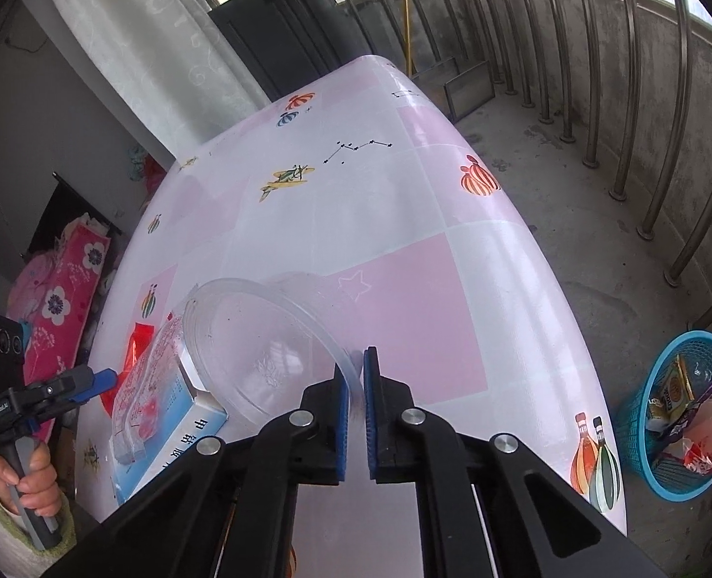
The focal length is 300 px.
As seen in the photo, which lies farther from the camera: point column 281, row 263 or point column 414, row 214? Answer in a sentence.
Point column 281, row 263 is more distant.
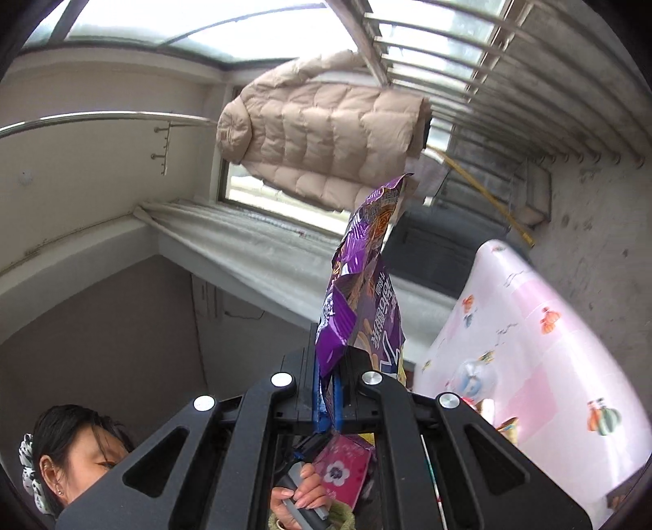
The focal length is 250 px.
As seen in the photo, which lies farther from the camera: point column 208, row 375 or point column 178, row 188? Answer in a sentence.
Point column 208, row 375 is more distant.
